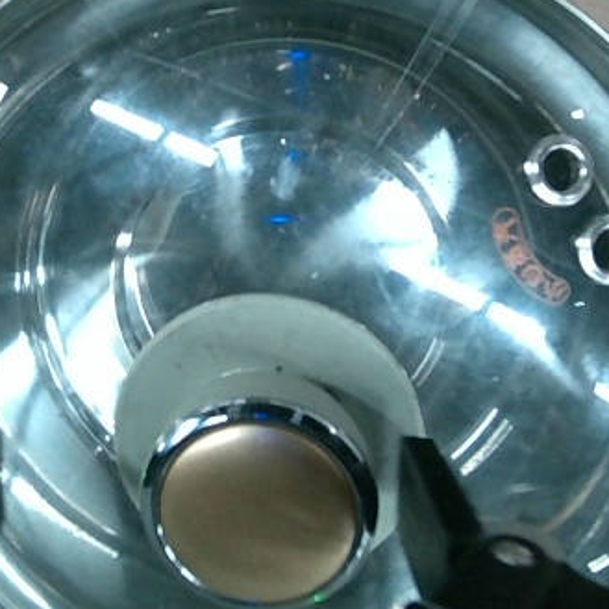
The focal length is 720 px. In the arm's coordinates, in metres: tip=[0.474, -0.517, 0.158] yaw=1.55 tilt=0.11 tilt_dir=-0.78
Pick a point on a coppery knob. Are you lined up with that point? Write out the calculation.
Coppery knob: at (265, 506)
Spot straight below the gripper: (201, 477)
Offset right in the image ≈ 0.015 m
Offset up in the image ≈ 0.005 m (measured in the arm's xy plane; from this camera angle, the point appears below the landing spot)
Image right, in the arm's axes = (cos(yaw), sin(yaw)) = (cos(1.55), sin(1.55)) = (0.021, 1.000)
Image up, in the arm's axes = (-sin(yaw), cos(yaw)) = (-1.000, 0.021)
Move = offset right * image right + offset up * image up = 0.015 * (0.021, 1.000) + 0.005 * (-1.000, 0.021) = (-0.005, 0.015) m
Goal = tip + move = (0.474, -0.517) + (-0.005, 0.015) = (0.469, -0.502) m
Distance to move = sqrt((-0.005)^2 + 0.015^2) = 0.016 m
Lined up (within 0.02 m)? 0.016 < 0.02, so yes
